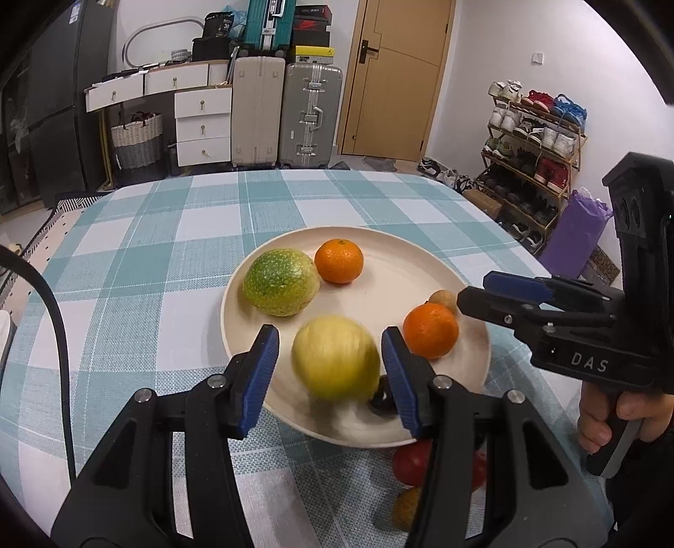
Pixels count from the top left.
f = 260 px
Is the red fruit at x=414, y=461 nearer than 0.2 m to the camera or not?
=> Yes.
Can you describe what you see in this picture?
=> I see a round plate of fruit on a table between dark gripper jaws, with a hand holding another gripper on the right and suitcases, drawers, a door and a shoe rack in the background.
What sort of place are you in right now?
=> A room in a home
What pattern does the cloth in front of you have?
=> It has a blue-green and white checked pattern.
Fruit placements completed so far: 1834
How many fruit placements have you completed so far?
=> 1834 placements
